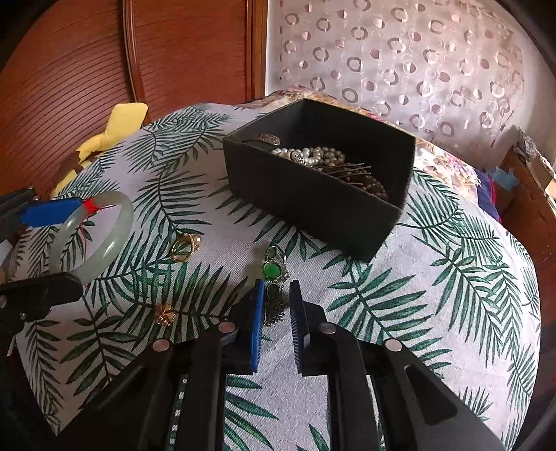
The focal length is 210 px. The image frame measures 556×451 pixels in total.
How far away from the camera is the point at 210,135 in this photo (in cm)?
25.7

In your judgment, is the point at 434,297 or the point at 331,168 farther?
the point at 331,168

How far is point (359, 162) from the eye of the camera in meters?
0.21

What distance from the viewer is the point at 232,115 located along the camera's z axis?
0.30 meters

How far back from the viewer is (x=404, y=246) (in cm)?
15.4

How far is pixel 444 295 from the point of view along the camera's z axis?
125 millimetres

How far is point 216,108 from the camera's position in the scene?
0.33 meters

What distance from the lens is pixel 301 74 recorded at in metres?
1.65

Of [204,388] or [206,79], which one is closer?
[204,388]

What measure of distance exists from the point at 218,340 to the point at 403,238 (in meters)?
0.16

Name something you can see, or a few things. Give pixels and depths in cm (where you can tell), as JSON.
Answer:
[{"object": "black box", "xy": [313, 208], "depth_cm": 13.6}, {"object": "bangle", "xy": [115, 239]}, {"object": "gold ring", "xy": [185, 247]}, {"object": "wooden wardrobe", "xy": [104, 69]}, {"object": "small gold stud", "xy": [164, 314], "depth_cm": 11.5}]

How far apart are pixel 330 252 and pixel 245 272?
6.1 cm

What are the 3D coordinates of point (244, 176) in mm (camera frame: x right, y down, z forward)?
(-24, -43, 155)

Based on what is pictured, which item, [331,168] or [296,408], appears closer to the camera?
[296,408]

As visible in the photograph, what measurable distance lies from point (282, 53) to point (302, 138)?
2.13m

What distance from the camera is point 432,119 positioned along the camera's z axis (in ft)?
4.20

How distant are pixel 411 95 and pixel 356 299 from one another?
1.98 m

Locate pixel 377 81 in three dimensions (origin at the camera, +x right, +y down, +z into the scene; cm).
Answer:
(86.4, -131.7, 134.2)
